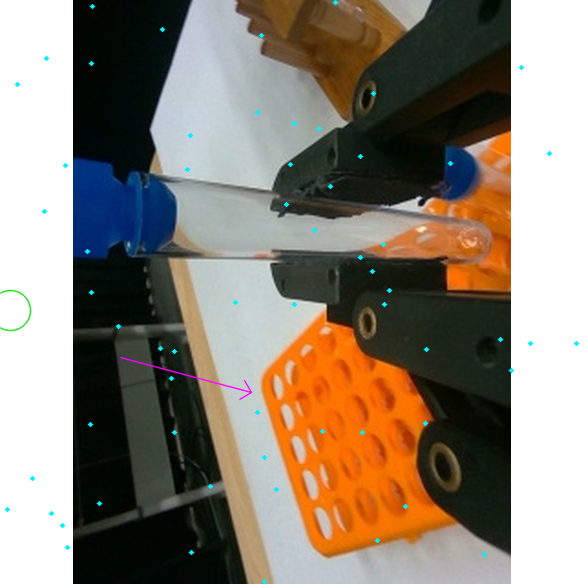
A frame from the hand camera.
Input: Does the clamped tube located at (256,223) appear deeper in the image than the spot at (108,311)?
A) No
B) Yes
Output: A
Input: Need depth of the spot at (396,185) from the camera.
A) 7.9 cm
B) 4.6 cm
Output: A
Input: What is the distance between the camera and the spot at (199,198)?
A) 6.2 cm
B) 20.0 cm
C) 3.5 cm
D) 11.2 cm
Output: A
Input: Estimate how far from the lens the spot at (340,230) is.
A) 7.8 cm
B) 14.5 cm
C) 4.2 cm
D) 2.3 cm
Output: A
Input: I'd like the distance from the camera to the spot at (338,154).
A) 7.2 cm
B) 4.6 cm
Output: A
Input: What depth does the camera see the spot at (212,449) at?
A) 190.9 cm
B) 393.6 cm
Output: A
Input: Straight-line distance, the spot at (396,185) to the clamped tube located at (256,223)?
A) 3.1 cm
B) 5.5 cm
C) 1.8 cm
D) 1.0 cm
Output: A
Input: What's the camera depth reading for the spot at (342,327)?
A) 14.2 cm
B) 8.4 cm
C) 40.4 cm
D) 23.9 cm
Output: D
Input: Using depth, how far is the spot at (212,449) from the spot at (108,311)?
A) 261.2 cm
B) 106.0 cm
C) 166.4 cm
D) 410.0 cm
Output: B
